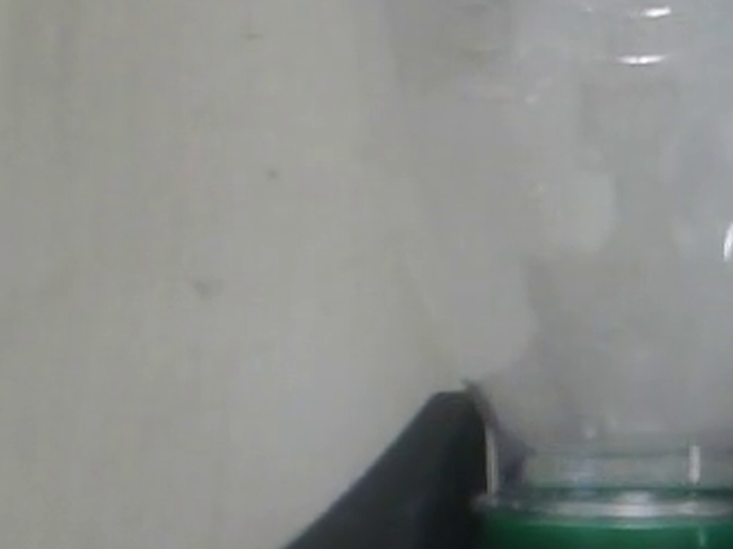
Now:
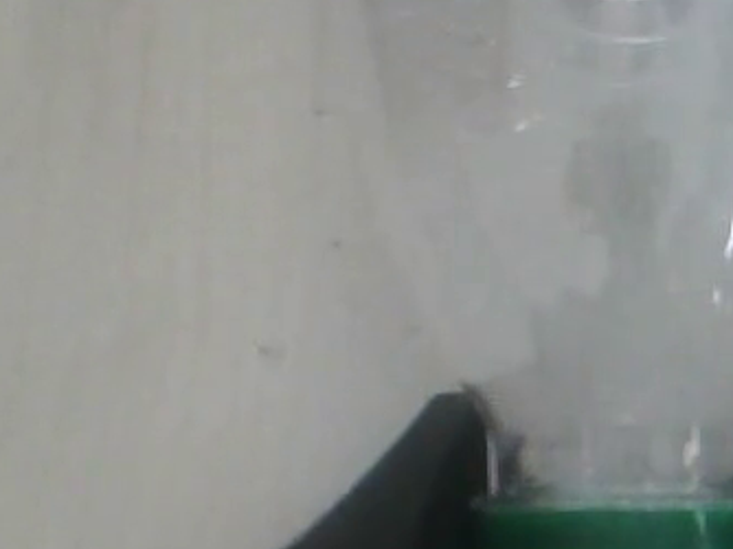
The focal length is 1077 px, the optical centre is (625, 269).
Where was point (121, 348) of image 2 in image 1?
[65, 276]
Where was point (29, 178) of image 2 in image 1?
out of view
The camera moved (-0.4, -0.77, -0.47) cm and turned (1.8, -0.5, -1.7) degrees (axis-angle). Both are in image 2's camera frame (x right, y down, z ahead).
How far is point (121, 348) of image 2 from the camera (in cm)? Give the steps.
Same point in image 1: (65, 276)
Lens distortion: small
Corrected for the turn = (65, 276) rotated by (-1.8, 0.5, 1.7) degrees = (76, 293)
Shift in y = 293 − 348 = -55 px
Pixels from centre = 293 − 269 = 24 px
Depth = (focal length × move down − pixels from centre × move ahead) ÷ shift = (1077 × (-0.77) − 24 × (-0.47)) ÷ (-55) = (-829.29 − (-11.28)) ÷ (-55) = -818.01 ÷ (-55) = 14.9 cm
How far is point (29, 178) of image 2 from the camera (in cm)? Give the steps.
Same point in image 1: out of view, so can't triangulate
Depth by eye ≈ 16.4 cm
